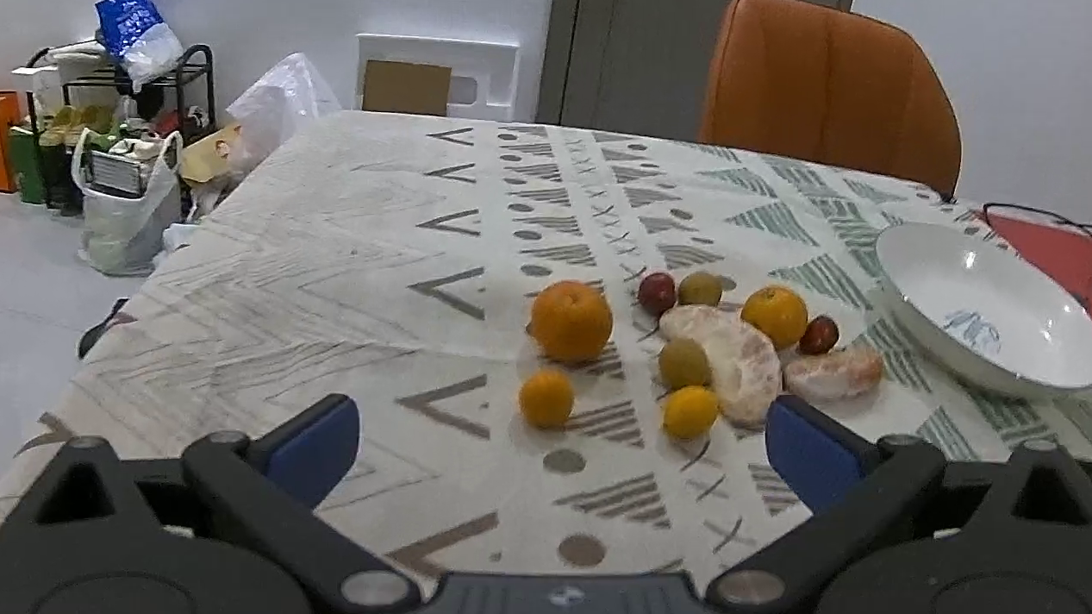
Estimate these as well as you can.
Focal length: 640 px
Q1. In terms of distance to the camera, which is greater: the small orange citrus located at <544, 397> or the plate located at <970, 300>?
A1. plate

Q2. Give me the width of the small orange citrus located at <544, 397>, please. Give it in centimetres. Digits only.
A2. 2.5

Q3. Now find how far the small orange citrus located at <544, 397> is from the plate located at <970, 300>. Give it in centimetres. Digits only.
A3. 37.0

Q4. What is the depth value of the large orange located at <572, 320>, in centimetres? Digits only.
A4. 31.5

